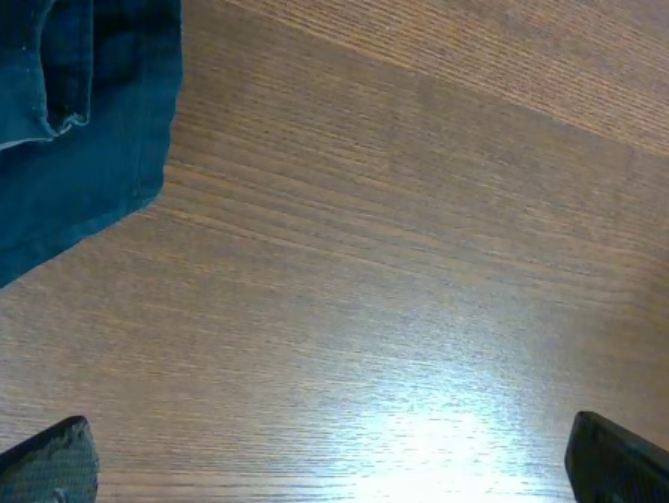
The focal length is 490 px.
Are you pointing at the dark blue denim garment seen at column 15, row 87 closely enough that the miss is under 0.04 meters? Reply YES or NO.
NO.
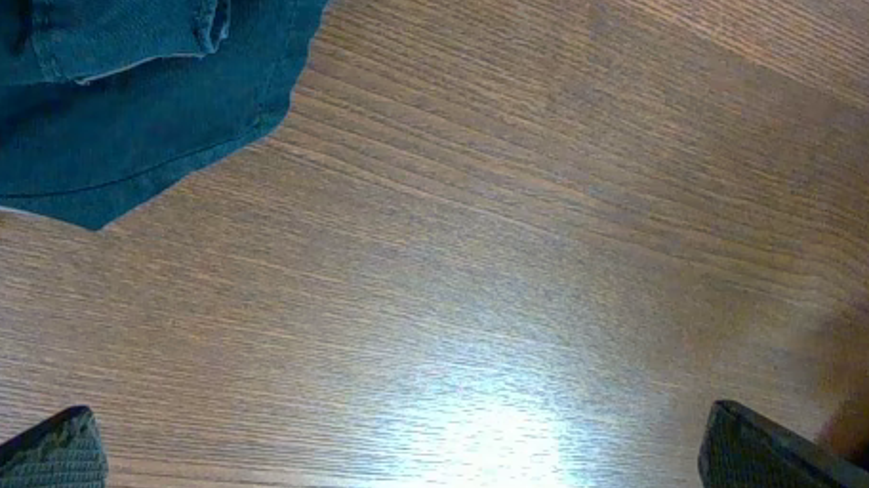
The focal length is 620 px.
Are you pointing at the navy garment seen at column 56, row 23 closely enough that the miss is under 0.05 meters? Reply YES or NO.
NO.
